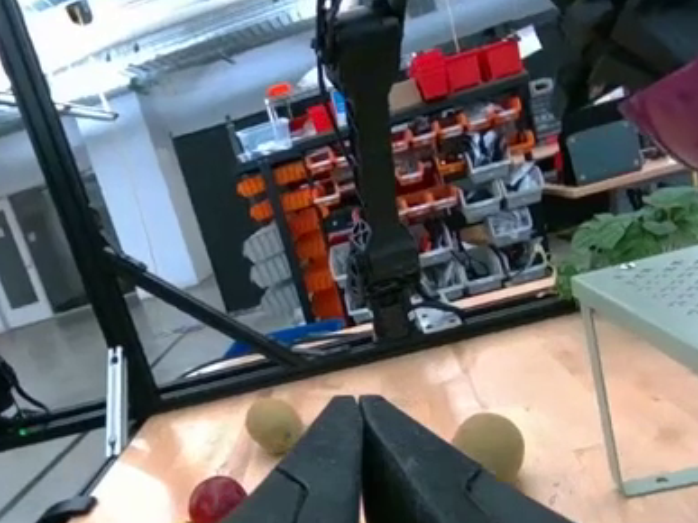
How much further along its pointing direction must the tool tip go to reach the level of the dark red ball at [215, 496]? Approximately 28.3 cm.
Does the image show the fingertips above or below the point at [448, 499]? Above.
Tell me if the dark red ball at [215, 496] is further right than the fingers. No
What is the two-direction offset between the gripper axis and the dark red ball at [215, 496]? Left: 7.6 cm and down: 23.3 cm.
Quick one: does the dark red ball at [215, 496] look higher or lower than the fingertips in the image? Lower.
